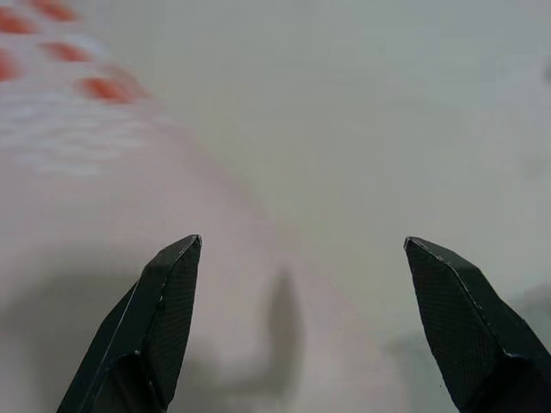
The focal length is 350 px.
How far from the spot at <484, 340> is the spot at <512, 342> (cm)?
0.5 centimeters
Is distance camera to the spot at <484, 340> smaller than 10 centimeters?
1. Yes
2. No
1. Yes
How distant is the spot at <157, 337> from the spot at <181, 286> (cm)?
1.8 centimeters
